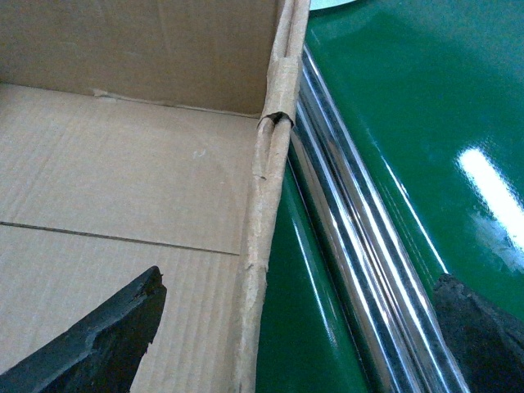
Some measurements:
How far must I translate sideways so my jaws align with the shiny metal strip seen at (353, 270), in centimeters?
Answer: right 6.2
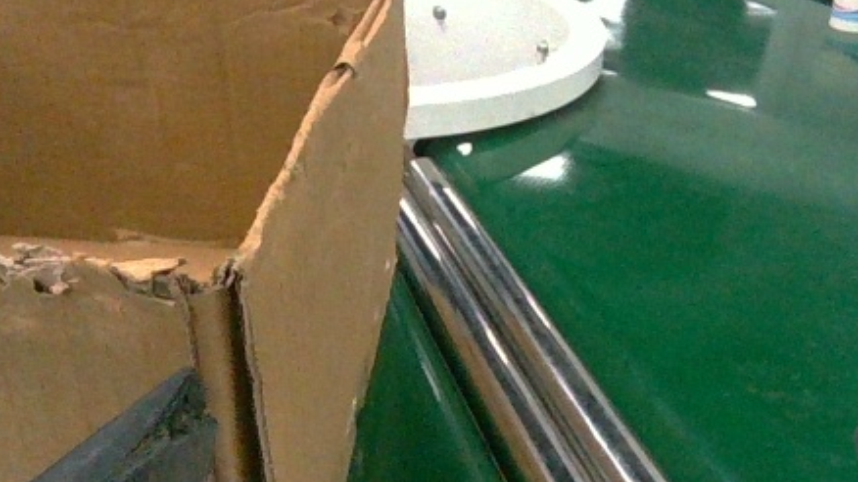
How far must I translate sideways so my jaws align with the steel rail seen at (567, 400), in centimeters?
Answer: right 4.4
